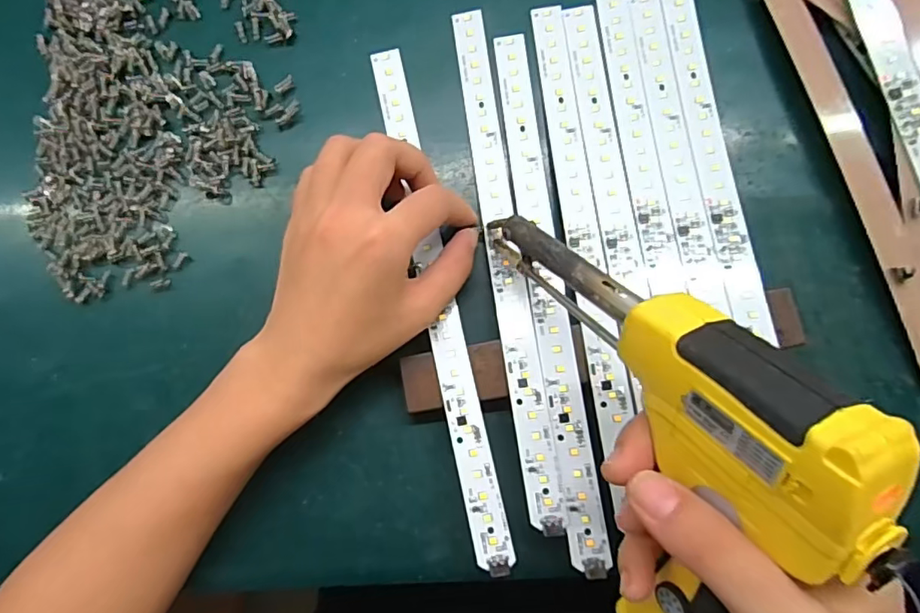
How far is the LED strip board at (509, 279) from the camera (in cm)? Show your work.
Edge pixels: (465, 13), (550, 535)
Real size: about 27.9 cm
Size in pixels = sqrt((550 - 465)^2 + (535 - 13)^2) = 529 px
Focal length: about 550 px
Distance from the camera = focal length * real size / size in pixels = 550 * 27.9 / 529 = 29.0 cm
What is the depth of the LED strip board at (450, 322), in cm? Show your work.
Edge pixels: (378, 54), (501, 576)
Real size: about 28.3 cm
Size in pixels = sqrt((501 - 378)^2 + (576 - 54)^2) = 536 px
Distance from the camera = focal length * real size / size in pixels = 550 * 28.3 / 536 = 29.0 cm
